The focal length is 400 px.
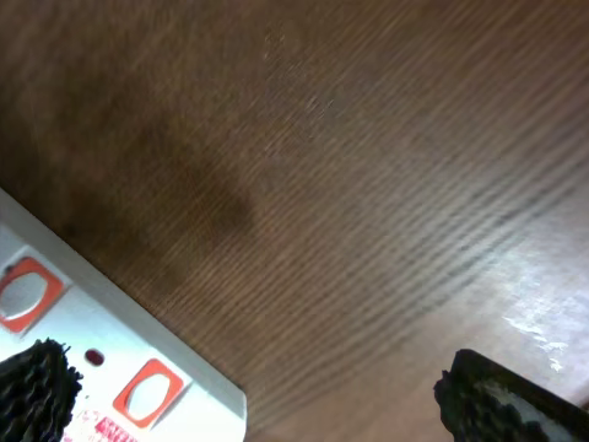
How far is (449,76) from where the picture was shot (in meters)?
0.145

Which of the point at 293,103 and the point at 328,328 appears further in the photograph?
the point at 328,328

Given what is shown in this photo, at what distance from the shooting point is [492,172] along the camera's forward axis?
15.5 cm

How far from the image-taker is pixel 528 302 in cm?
17.0

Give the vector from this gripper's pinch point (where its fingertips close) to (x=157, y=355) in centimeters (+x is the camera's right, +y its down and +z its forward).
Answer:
(-4.0, 1.2, 4.1)

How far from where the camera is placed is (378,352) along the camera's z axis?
168mm

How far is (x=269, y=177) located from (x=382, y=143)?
43mm

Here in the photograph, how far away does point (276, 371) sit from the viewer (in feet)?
0.542

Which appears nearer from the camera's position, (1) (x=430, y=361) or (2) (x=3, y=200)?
(2) (x=3, y=200)

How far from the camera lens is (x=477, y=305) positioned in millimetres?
168

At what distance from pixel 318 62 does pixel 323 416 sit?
14.4 centimetres

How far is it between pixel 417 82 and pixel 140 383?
5.64 inches

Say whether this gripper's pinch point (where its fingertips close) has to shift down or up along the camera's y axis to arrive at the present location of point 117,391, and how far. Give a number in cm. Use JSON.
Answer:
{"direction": "down", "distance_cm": 2.4}

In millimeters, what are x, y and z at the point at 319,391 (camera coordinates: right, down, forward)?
(10, 72, 170)

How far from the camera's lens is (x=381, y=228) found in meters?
0.155

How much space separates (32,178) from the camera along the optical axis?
0.135 meters

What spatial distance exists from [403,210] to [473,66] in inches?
2.19

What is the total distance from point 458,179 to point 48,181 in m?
0.151

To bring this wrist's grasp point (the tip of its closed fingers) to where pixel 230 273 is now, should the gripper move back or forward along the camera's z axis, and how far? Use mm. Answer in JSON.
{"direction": "forward", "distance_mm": 58}

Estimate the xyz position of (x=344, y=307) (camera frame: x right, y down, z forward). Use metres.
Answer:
(0.020, 0.035, 0.162)

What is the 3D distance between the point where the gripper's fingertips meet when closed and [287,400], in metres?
0.086

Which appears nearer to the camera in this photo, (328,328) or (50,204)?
(50,204)

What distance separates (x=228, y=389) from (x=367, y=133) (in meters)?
0.112

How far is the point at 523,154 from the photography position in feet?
0.507

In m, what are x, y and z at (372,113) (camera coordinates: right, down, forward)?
(0.028, -0.038, 0.145)
